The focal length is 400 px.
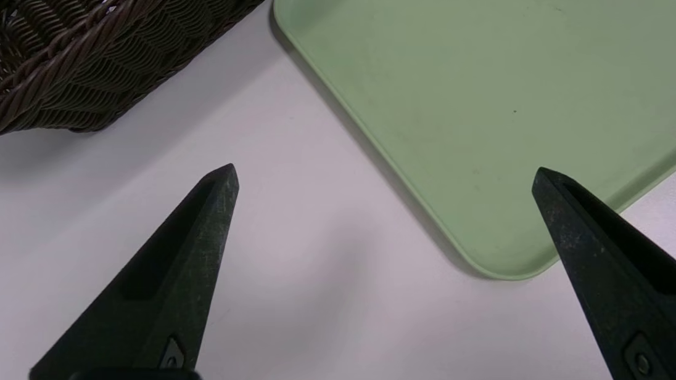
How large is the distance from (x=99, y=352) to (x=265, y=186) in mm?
218

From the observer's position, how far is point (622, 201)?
0.764ft

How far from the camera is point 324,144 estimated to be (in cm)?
27.9

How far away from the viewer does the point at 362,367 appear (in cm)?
24.6

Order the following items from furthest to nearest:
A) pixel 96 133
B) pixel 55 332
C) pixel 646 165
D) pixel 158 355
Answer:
pixel 96 133 > pixel 55 332 > pixel 646 165 > pixel 158 355

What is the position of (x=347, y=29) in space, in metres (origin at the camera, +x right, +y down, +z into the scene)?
(0.007, -0.118, 0.292)

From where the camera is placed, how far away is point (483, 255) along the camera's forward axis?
244 mm

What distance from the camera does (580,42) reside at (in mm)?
258

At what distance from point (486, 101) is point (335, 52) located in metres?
0.113

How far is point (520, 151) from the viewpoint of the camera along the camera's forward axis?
0.826 ft

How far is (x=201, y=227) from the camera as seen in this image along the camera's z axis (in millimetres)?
93

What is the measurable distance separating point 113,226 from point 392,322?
0.212m

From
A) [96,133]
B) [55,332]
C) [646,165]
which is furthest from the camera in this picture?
[96,133]

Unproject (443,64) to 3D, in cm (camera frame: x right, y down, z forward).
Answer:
(7.4, -8.7, 27.3)

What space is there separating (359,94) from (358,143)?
36mm

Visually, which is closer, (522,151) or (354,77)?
(522,151)

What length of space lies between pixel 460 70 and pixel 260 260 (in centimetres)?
18.8

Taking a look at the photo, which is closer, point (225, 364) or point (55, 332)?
point (225, 364)

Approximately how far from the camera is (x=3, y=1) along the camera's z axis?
0.327 metres

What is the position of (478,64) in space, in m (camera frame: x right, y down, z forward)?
(0.097, -0.086, 0.268)

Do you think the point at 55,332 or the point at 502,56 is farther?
the point at 55,332

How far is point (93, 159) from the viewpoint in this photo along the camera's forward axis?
31.1cm

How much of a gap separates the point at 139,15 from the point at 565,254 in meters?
0.223
